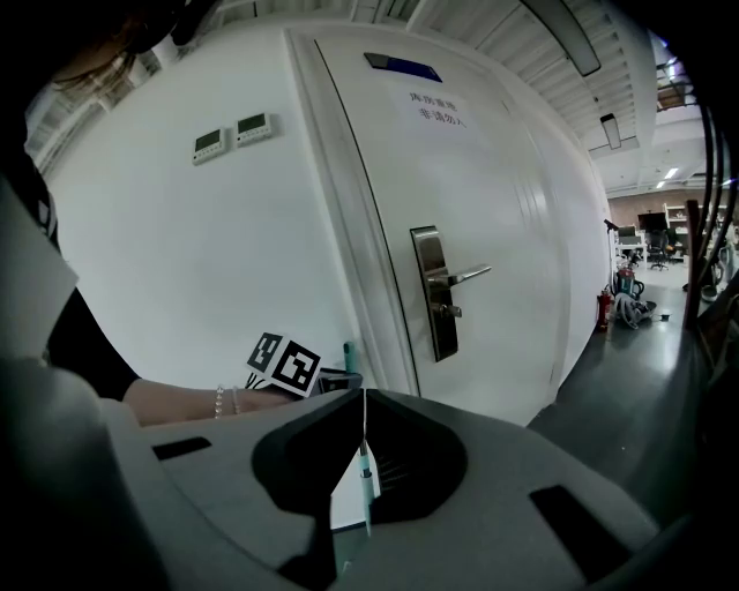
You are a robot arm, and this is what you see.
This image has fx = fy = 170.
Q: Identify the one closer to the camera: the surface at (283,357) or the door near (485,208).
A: The surface at (283,357) is nearer.
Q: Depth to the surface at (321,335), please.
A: It's roughly 35 centimeters from the lens.
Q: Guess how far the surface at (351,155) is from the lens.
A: Depth: 31 centimeters.
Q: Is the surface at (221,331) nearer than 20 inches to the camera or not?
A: yes
